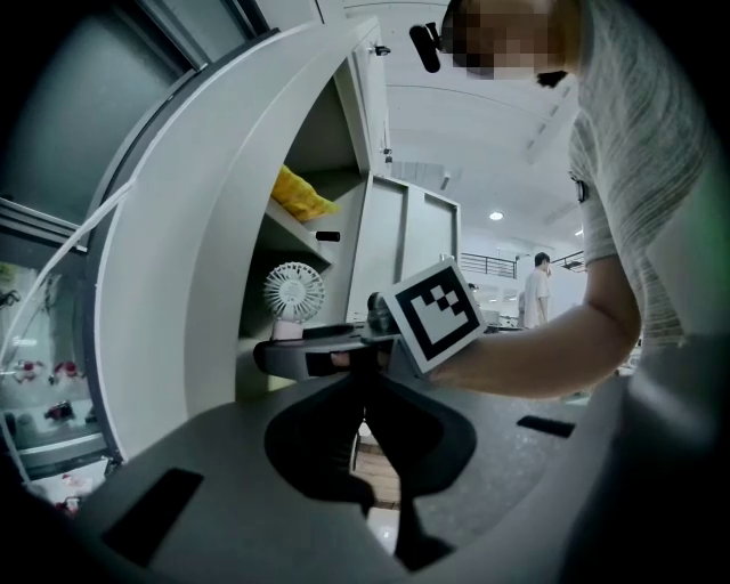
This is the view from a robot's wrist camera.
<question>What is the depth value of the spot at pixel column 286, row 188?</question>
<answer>14.6 centimeters</answer>
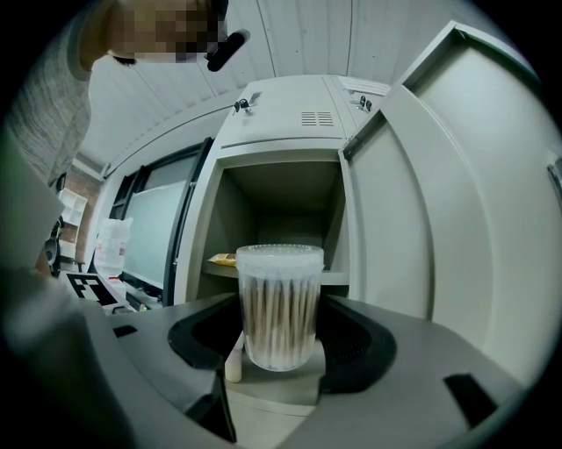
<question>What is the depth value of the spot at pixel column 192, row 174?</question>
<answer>124.1 centimeters</answer>
